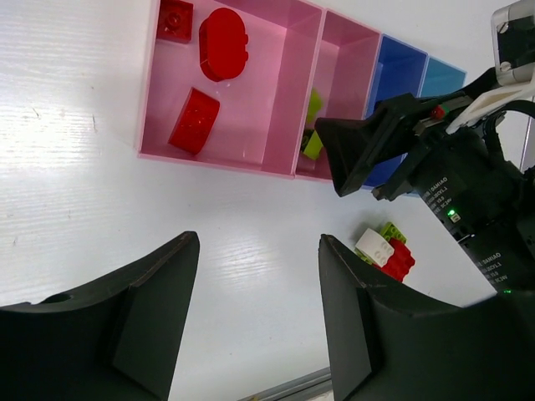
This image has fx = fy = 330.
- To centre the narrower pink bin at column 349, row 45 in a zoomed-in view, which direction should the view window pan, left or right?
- right
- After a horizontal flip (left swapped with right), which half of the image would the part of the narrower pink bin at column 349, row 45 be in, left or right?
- left
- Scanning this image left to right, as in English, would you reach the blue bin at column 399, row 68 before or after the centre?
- after
